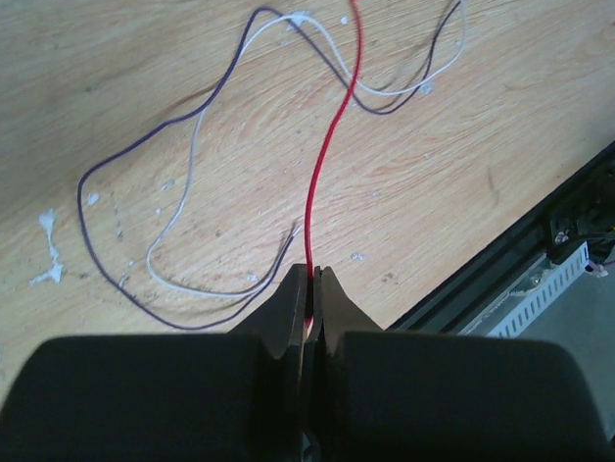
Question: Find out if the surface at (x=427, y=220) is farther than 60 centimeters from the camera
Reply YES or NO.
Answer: NO

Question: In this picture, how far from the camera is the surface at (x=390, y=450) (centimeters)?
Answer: 2.9 centimeters from the camera.

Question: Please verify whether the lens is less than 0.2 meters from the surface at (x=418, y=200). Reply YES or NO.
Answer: NO

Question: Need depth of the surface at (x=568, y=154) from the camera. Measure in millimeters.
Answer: The camera is 403 millimeters from the surface at (x=568, y=154).

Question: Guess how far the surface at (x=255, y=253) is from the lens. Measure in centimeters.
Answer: Its depth is about 25.8 centimeters.

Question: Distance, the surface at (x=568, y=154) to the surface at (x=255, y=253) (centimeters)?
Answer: About 35.9 centimeters apart.

